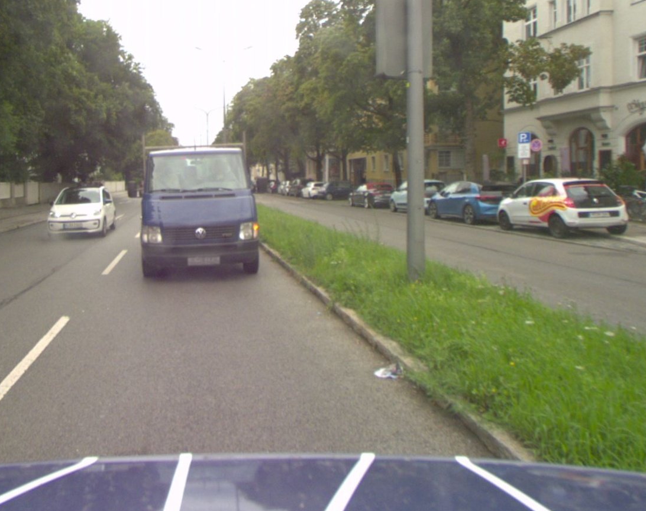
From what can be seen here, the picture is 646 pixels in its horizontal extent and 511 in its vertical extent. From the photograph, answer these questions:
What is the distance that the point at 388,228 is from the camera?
1934 cm

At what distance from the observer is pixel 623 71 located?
27.6 meters

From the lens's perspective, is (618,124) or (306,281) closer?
(306,281)

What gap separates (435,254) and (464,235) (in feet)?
17.8

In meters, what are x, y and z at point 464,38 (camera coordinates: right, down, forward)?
(5.91, -9.70, 25.31)

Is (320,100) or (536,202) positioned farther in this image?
(320,100)

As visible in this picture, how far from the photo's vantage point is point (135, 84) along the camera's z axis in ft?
130

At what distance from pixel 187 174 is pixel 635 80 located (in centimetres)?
2417

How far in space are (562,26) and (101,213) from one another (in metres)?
26.2

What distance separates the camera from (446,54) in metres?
27.8

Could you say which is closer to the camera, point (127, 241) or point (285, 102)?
point (127, 241)

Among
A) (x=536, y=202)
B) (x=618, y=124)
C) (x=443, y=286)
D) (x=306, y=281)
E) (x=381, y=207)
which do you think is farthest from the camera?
(x=381, y=207)

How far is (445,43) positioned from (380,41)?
994 inches

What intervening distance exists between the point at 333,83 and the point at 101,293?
2771 centimetres

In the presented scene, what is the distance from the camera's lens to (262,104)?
50.2m

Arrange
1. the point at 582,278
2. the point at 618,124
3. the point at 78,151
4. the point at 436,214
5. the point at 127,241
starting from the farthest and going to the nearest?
the point at 78,151 > the point at 618,124 > the point at 436,214 > the point at 127,241 > the point at 582,278

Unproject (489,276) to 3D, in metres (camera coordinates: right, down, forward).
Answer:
(2.57, 0.29, 10.14)

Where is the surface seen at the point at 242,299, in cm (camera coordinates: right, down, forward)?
(-120, 61, 765)

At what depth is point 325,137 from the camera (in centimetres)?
4401

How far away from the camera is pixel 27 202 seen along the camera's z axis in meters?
30.6

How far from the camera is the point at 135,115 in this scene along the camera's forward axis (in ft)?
131

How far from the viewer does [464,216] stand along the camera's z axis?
20829 mm

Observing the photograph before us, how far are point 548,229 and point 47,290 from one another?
43.8 feet
